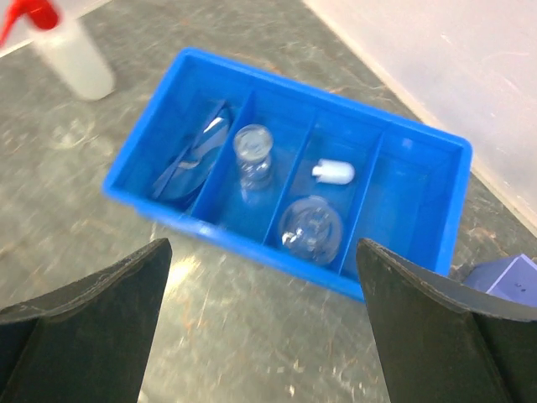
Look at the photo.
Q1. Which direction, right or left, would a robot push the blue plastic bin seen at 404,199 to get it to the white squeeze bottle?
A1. Left

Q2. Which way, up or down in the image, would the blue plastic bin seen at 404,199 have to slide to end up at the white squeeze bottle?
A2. Up

